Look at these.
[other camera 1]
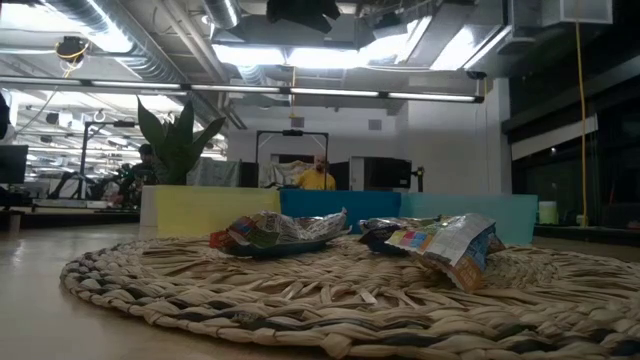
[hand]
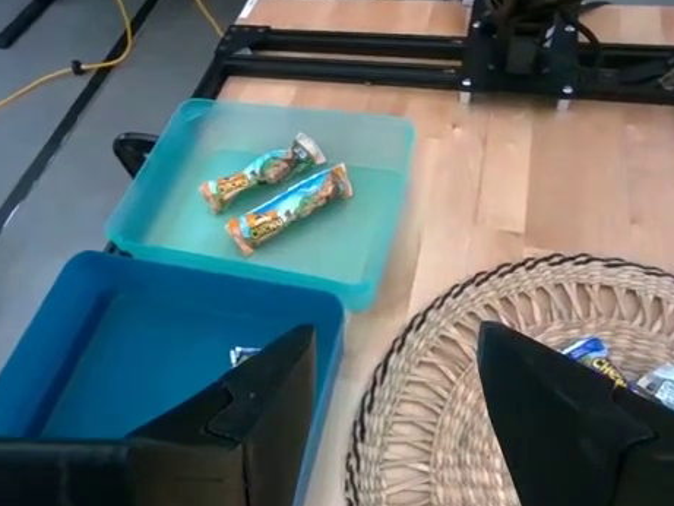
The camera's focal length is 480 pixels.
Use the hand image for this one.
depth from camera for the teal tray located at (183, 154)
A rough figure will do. ~52 centimetres
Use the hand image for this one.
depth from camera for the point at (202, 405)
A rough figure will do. ~7 centimetres
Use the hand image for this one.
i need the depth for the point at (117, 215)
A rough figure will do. ~44 centimetres
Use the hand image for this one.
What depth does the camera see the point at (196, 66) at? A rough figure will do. ~218 centimetres
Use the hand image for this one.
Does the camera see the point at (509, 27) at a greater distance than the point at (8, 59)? no
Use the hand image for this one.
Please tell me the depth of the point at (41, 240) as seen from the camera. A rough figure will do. ~173 centimetres
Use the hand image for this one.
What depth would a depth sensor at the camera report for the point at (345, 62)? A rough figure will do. ~59 centimetres
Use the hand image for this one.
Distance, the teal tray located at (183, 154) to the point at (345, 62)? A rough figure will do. ~23 centimetres
